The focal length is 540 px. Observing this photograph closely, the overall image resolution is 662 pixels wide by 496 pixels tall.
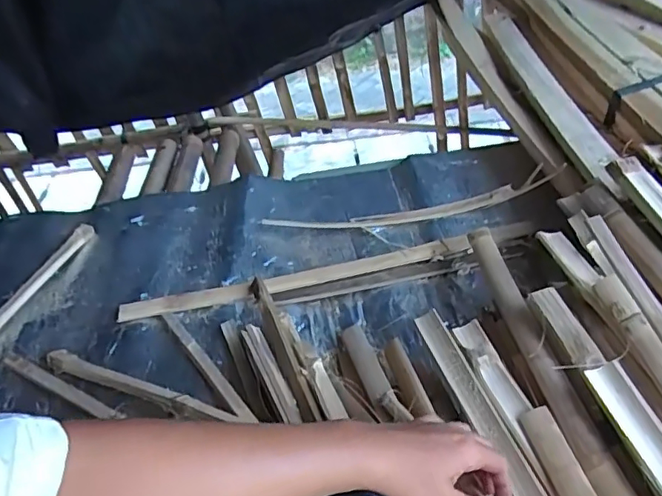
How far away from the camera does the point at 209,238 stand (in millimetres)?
906

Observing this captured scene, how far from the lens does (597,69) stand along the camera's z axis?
0.942 m

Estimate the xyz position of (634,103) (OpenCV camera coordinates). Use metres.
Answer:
(0.484, -0.231, 0.826)

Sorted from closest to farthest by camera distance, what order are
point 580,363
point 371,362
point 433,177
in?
point 580,363
point 371,362
point 433,177

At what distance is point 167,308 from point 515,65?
834 millimetres

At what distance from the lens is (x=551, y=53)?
3.500 feet

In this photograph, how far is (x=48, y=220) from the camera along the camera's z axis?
977mm

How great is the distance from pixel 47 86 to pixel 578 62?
1123mm

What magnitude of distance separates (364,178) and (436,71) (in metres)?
0.917

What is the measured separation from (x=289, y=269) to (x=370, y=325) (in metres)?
0.165

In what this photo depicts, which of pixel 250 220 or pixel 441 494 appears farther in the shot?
pixel 250 220

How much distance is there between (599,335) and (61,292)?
74.7 centimetres

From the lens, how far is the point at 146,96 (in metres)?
1.295

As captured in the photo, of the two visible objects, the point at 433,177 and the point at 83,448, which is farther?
the point at 433,177

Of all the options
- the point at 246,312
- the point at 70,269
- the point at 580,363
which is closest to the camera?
the point at 580,363

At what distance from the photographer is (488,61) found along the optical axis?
1.106 meters

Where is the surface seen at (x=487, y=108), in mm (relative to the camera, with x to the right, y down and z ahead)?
(546, -487, 1848)

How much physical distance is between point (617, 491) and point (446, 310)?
335mm

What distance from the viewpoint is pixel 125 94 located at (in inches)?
50.90

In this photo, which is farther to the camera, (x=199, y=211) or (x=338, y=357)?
(x=199, y=211)

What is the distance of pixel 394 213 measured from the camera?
91.8 centimetres

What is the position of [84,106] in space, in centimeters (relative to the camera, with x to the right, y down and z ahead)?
(-56.1, -32.4, 128.1)

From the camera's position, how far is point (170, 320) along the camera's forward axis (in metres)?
0.758
